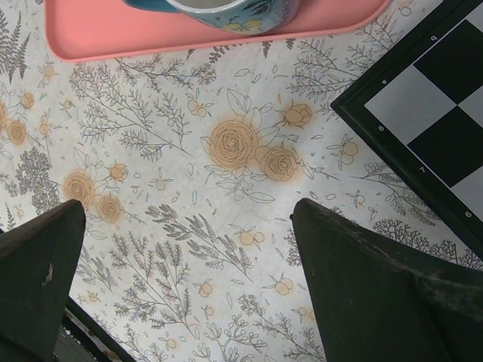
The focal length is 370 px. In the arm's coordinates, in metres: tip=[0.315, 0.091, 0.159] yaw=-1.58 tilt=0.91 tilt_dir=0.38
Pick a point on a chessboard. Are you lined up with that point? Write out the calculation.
Chessboard: at (444, 106)
Where the gripper would land if lowered vertically: (277, 175)
Error right in the image ≈ 0.106 m
Error up in the image ≈ 0.047 m
Image right, in the arm's axes = (cos(yaw), sin(yaw)) = (cos(-1.58), sin(-1.58)) = (-0.009, -1.000)
Image up, in the arm's axes = (-sin(yaw), cos(yaw)) = (1.000, -0.009)
Move = error right · image right + error up · image up = 0.106 · (-0.009, -1.000) + 0.047 · (1.000, -0.009) = (0.046, -0.106) m
Goal = tip + move = (0.315, 0.091) + (0.046, -0.106) = (0.361, -0.015) m
Length of the move = √(0.046² + (-0.106)²) = 0.116 m
Lined up (within 0.02 m)? 0.116 ≥ 0.02, so no
